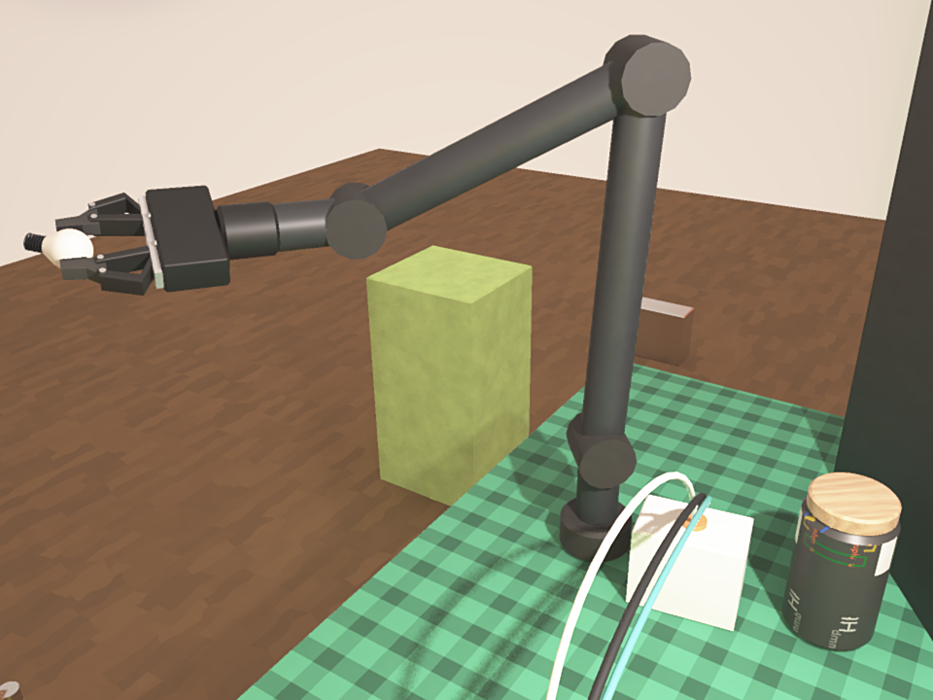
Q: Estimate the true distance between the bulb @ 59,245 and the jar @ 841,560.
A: 639 millimeters
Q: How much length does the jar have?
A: 144 millimeters
